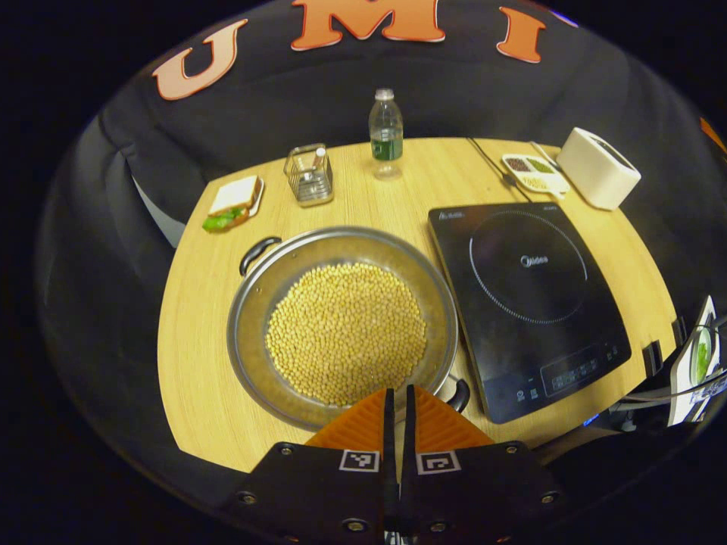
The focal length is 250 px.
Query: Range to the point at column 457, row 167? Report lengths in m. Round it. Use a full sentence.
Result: The point at column 457, row 167 lies at roughly 0.46 meters from the camera.
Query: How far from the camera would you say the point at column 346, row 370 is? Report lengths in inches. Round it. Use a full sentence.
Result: The camera sees the point at column 346, row 370 at a depth of 10 inches.
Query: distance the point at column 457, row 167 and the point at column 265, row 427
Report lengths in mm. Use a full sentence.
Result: A straight line from the point at column 457, row 167 to the point at column 265, row 427 would be 643 millimeters long.
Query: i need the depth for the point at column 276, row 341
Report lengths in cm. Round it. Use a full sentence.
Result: The point at column 276, row 341 has a depth from the camera of 29 centimeters.
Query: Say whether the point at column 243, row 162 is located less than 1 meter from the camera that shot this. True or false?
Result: True
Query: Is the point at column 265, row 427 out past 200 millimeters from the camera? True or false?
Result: True
